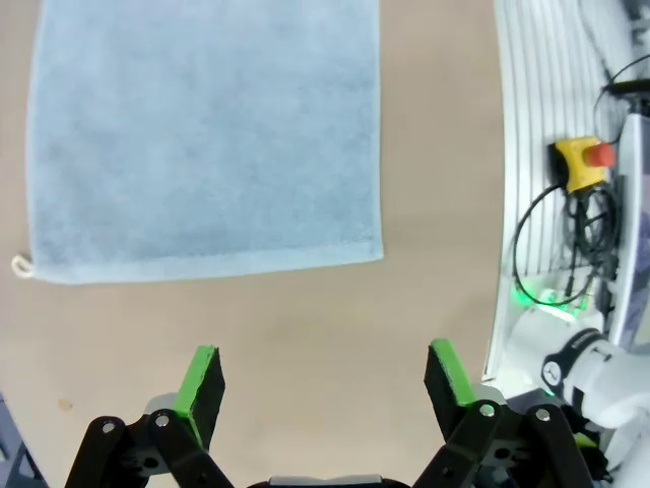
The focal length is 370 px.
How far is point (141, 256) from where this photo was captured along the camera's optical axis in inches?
12.03

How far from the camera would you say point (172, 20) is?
0.869ft

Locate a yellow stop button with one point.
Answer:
(580, 164)

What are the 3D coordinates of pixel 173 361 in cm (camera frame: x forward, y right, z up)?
(33.2, -14.8, -10.9)

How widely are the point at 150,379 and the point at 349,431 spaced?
227 millimetres

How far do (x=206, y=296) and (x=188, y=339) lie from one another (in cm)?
4.8

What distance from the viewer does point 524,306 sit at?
1.832ft

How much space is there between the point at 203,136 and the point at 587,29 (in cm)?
72.7

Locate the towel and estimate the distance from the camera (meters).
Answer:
(202, 133), 0.294 meters

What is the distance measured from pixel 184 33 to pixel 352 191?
213 mm

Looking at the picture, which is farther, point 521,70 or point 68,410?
point 521,70

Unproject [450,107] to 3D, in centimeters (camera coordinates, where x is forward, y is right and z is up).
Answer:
(33.1, 12.5, 14.2)

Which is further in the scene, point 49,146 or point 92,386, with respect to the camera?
point 92,386

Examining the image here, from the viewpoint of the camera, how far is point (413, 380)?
1.274ft

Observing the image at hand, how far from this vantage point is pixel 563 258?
0.566 m

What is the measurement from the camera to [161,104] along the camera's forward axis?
0.922ft

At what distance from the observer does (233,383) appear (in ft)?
1.144

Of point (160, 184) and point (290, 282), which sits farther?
point (290, 282)

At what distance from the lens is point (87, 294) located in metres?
0.302
